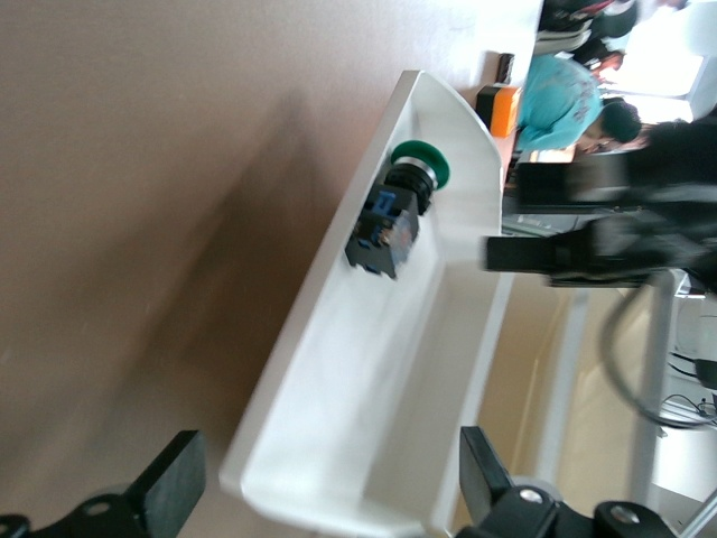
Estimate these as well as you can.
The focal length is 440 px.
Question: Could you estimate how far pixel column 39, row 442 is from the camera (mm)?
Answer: 185 millimetres

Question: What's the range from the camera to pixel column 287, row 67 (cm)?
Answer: 27.4 centimetres

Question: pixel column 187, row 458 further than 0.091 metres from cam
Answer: Yes

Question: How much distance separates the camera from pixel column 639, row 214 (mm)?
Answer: 239 millimetres

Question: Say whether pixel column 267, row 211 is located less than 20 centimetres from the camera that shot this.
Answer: No

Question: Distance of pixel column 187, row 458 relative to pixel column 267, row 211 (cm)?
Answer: 18.7 centimetres

